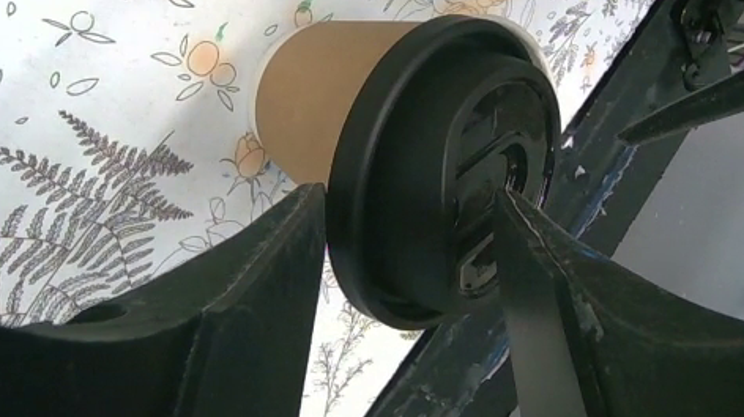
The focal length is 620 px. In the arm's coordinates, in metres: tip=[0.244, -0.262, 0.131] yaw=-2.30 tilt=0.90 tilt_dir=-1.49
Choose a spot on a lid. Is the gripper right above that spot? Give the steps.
Lid: at (453, 121)
Where the gripper would land: (409, 201)
Gap right in the picture ≈ 0.008 m
Gap up in the picture ≈ 0.020 m
Picture right, in the arm's axes = (cos(yaw), sin(yaw)) = (cos(-2.30), sin(-2.30)) = (-0.666, -0.746)
Picture up, in the arm's axes = (-sin(yaw), cos(yaw)) = (0.746, -0.666)
Move = gap right × picture right + gap up × picture up = 0.008 × (-0.666, -0.746) + 0.020 × (0.746, -0.666) = (0.010, -0.019) m
New position = tip + move = (0.244, -0.262) + (0.010, -0.019) = (0.254, -0.281) m
Distance to move = √(0.010² + (-0.019)²) = 0.021 m
Lined up (within 0.02 m)? 0.021 ≥ 0.02, so no
